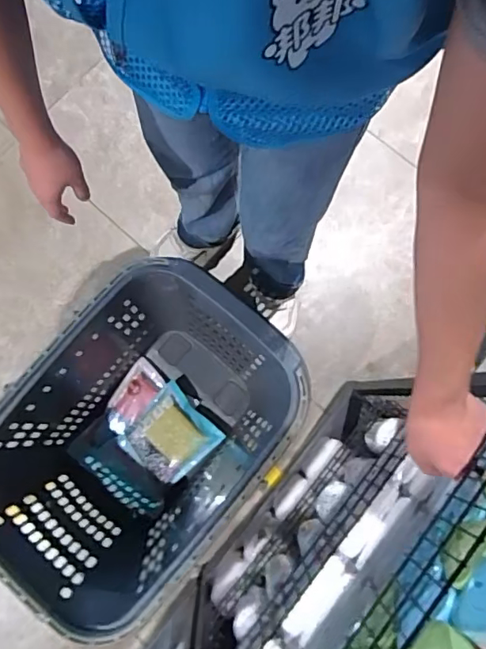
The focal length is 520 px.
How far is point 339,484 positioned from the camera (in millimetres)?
763

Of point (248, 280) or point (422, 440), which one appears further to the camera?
point (248, 280)

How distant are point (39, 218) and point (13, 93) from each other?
2.937 feet

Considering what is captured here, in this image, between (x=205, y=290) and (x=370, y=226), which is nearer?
(x=205, y=290)

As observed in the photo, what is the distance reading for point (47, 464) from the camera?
1013 mm

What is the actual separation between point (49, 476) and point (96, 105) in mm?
915

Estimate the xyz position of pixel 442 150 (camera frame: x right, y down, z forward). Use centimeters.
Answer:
(11.7, -10.3, 30.4)

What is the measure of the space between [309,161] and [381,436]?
422mm

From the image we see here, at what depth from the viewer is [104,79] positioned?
1261 mm

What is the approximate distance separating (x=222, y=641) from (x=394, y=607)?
1.347 feet

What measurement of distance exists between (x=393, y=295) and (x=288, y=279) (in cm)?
30.7

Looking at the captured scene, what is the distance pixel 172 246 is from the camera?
1.176 m

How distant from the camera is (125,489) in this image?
1102 mm

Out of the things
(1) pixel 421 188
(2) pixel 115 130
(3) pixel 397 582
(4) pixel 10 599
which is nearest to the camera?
(1) pixel 421 188

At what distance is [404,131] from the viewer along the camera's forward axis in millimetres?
1303

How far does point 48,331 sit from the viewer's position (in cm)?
120.6

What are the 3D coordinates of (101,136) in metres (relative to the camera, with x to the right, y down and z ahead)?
(-0.372, -0.496, 1.292)

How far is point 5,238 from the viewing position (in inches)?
48.07

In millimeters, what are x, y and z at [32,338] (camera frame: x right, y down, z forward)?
(-501, 31, 1202)

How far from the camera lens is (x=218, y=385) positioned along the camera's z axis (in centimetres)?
113.9

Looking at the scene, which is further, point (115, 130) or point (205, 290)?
point (115, 130)

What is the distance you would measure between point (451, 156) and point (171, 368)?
0.911 meters

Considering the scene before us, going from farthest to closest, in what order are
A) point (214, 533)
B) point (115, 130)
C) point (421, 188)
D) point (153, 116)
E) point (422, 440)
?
point (115, 130) → point (214, 533) → point (153, 116) → point (422, 440) → point (421, 188)
